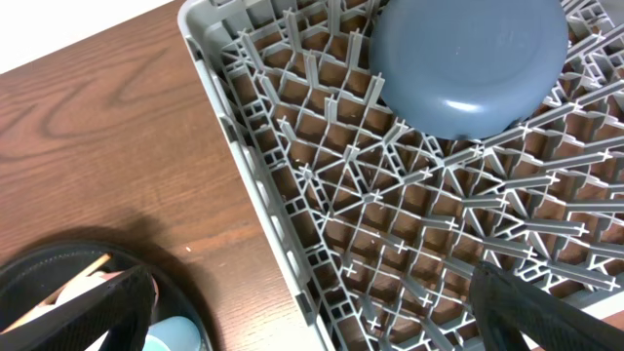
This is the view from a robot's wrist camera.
Along the viewing direction, how far away is the grey rack at <253, 185>? Use a full sentence. Answer: From where the picture was taken, the grey rack at <253, 185> is about 311mm away.
Check which of point <86, 321> and the dark-blue bowl at <468, 63> is farther from the camera. Use a full sentence. Answer: Of point <86, 321> and the dark-blue bowl at <468, 63>, the one farther from the camera is the dark-blue bowl at <468, 63>.
Work out how far point <406, 217> is from the camera's viewpoint. Use a full sentence. Answer: From the viewpoint of this photo, point <406, 217> is 388mm away.
What's the depth to the light-blue cup at <172, 335>? Use a full sentence. Answer: Relative to the camera, the light-blue cup at <172, 335> sits at a depth of 328mm.
camera to point <487, 251> distance pls
Use a full sentence. Answer: The distance between the lens and point <487, 251> is 367mm.
Say the depth of point <608, 84>. Use a full sentence. Answer: Point <608, 84> appears at a camera distance of 367mm.
depth from camera for point <175, 31>
Use a full sentence. Answer: The camera sees point <175, 31> at a depth of 442mm.
